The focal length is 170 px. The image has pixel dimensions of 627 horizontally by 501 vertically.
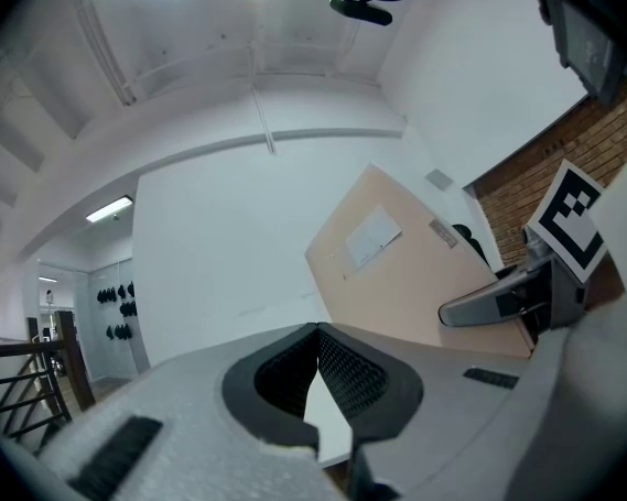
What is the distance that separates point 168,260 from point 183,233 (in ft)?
0.582

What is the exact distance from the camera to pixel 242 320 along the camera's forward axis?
2.570 ft

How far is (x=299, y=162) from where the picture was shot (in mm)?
1060

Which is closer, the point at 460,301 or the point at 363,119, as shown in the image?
the point at 460,301

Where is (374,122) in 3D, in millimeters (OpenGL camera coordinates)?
(559, 1180, -1243)

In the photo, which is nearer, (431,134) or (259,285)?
(259,285)

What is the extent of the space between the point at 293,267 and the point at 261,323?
1.101ft

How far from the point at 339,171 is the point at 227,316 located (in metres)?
1.146

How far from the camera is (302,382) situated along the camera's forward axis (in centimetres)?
9.1

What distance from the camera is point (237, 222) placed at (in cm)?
89.7

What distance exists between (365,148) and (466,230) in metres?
1.046

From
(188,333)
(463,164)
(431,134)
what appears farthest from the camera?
(431,134)

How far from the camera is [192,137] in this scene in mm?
931

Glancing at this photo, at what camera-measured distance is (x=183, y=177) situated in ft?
2.975

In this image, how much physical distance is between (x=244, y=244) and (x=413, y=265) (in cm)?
85.3

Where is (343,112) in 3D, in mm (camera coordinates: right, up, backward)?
(264, 1237, -1210)

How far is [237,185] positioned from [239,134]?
16.78 inches

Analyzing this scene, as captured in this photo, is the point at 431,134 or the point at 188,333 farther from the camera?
the point at 431,134

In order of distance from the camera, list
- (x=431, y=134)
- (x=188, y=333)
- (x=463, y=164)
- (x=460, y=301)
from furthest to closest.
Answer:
(x=431, y=134) → (x=463, y=164) → (x=188, y=333) → (x=460, y=301)

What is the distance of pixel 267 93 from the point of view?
3.783ft

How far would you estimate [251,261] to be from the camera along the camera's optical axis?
86.1cm

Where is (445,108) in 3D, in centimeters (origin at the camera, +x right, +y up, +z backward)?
(118.3, 126.0, -94.2)

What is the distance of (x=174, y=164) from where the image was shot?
0.917m
